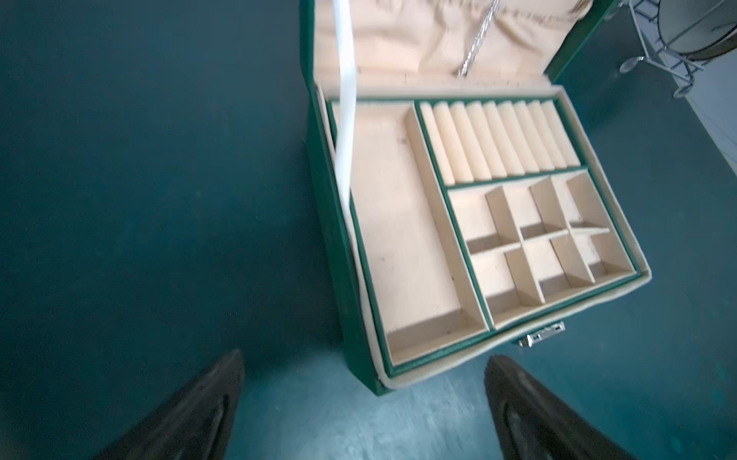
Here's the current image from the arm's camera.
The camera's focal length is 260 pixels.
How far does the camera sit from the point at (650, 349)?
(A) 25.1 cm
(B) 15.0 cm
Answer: (A) 25.1 cm
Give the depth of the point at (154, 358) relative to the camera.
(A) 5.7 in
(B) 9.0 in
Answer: (A) 5.7 in
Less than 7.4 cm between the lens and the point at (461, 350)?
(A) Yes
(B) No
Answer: (B) No
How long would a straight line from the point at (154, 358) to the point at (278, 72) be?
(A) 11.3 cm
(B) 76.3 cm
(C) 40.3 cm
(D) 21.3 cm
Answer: (D) 21.3 cm
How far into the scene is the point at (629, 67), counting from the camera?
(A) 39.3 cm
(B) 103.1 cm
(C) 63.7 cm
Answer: (A) 39.3 cm
